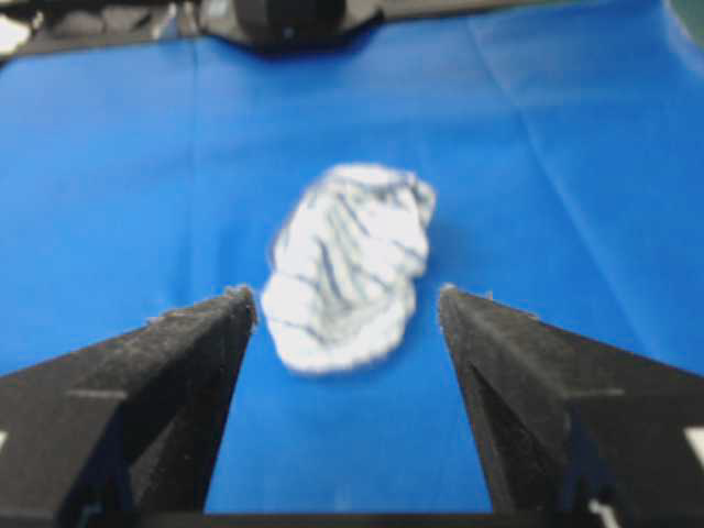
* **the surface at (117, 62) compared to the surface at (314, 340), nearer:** The surface at (314, 340)
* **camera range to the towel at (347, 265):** 44 cm
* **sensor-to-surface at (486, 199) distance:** 53 cm
